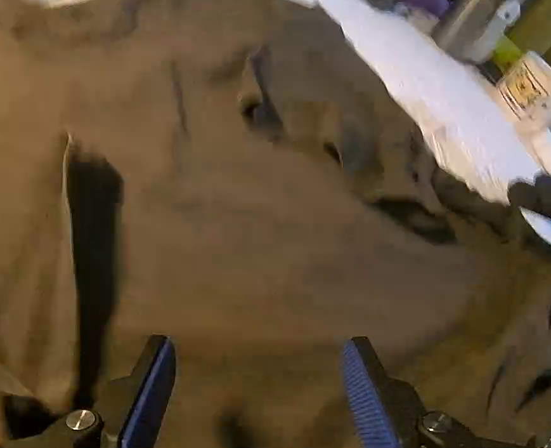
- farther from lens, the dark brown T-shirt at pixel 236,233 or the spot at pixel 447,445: the dark brown T-shirt at pixel 236,233
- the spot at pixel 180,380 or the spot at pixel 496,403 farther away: the spot at pixel 496,403
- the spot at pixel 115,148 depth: 175 millimeters
